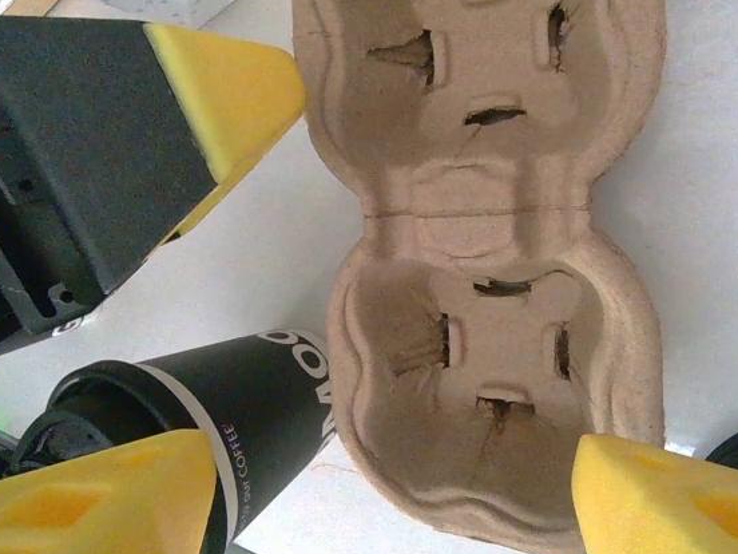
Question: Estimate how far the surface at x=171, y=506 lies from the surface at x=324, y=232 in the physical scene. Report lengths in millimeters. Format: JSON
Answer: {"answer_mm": 188}

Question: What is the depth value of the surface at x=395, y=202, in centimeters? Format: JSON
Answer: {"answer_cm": 16.7}

